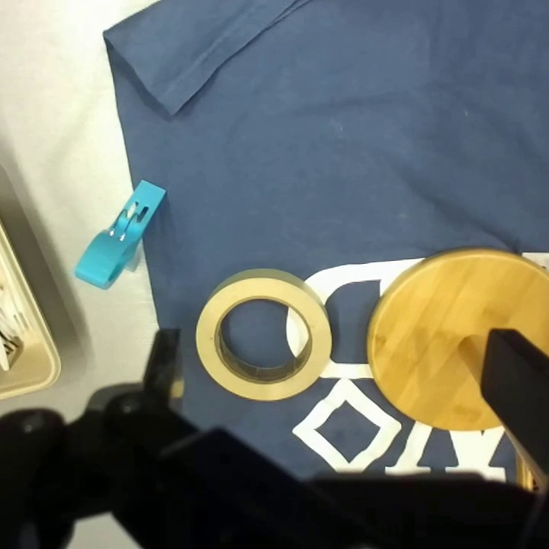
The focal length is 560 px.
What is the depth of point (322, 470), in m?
0.538
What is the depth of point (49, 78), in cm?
44.1
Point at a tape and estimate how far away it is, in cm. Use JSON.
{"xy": [209, 335], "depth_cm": 47.5}
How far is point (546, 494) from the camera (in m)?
0.080
